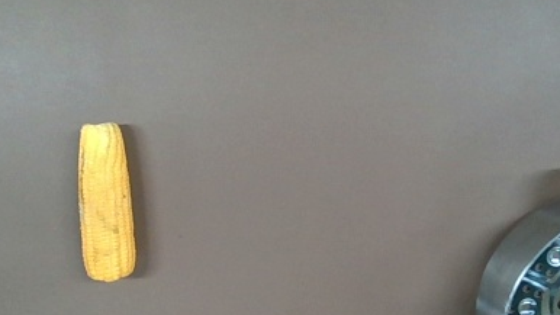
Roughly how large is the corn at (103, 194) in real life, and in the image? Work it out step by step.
Actual span ≈ 15.3 cm
Edge pixels: (97, 124), (111, 280)
Span in pixels = √((111 − 97)² + (280 − 124)²) = 157 px
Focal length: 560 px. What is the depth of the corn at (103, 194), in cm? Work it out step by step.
Depth = focal length × actual span / span in pixels = 560 × 15.3 / 157 = 54.6 cm
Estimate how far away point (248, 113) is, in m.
0.559
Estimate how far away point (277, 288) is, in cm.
59.9
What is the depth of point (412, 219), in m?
0.578
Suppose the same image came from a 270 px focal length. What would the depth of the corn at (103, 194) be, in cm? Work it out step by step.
Depth = focal length × actual span / span in pixels = 270 × 15.3 / 157 = 26.3 cm
